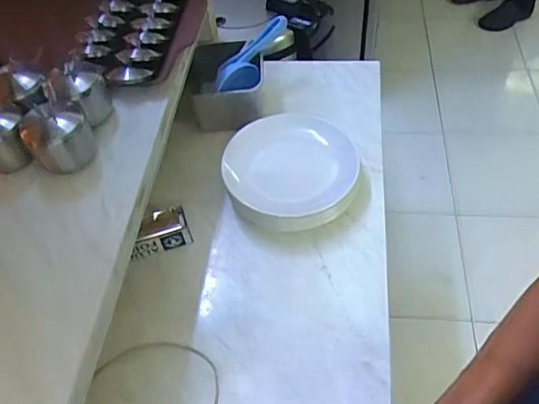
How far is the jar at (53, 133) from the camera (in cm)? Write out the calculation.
Edge pixels: (21, 137), (95, 138)
Actual size: about 9.9 cm
Size in the image = sqrt((95 - 21)^2 + (138 - 137)^2) = 74 px
Focal length: about 490 px
Depth = focal length * actual size / size in the image = 490 * 9.9 / 74 = 65.6 cm
